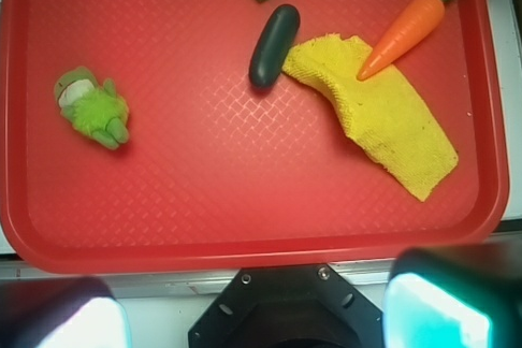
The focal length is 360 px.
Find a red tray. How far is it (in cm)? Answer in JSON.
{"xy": [32, 223], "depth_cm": 28.6}
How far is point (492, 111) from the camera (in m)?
0.28
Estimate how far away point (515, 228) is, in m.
0.30
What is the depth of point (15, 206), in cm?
27.9
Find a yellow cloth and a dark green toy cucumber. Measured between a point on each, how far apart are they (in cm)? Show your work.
Yellow cloth: pixel (385, 115), depth ~ 26.0 cm
Dark green toy cucumber: pixel (274, 45), depth ~ 27.6 cm
Difference in the image plane ~ 9.9 cm
Depth difference = 27.6 - 26.0 = 1.6 cm
Distance = sqrt(difference in the image plane**2 + depth difference**2) = sqrt(9.9**2 + 1.6**2) = 10.0 cm
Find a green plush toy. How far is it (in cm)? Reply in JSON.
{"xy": [93, 106], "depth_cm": 26.7}
